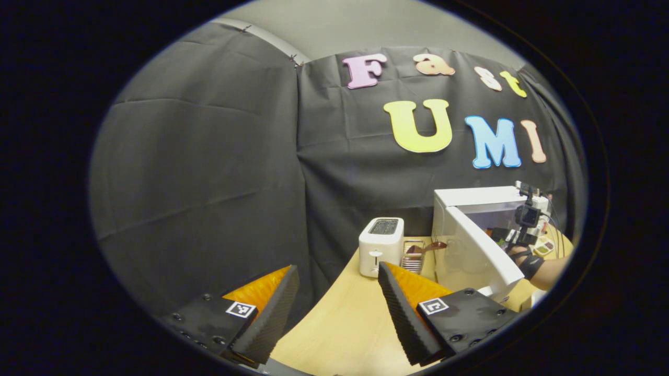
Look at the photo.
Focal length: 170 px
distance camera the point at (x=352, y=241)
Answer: About 90.0 centimeters from the camera.
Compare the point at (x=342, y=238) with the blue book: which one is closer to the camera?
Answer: I can't tell, because I don't see any blue book.
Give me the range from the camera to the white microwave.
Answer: About 36.3 centimeters.
